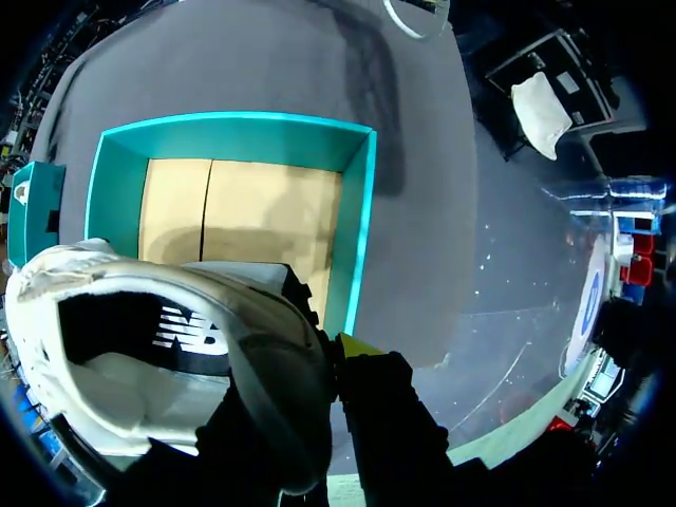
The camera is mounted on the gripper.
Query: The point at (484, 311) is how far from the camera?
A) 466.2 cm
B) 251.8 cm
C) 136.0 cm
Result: C
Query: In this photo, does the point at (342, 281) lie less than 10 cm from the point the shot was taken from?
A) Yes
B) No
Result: B
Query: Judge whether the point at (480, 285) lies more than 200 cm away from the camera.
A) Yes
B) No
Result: B
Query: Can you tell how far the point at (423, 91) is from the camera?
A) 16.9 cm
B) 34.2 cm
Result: B
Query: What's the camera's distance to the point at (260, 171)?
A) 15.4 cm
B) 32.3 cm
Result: B
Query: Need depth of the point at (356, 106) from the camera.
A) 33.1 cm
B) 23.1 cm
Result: A
